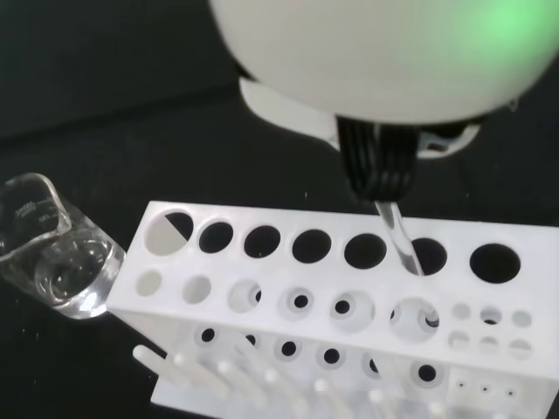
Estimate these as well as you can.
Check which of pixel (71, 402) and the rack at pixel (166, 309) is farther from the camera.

I'd go with pixel (71, 402).

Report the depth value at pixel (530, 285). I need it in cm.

That's 23.9 centimeters.

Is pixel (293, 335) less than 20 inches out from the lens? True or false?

true

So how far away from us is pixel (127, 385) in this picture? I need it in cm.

Approximately 37.0 centimeters.

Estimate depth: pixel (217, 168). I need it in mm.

455 millimeters or so.

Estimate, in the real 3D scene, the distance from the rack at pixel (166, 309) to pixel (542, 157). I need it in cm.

Just about 27.5 centimeters.

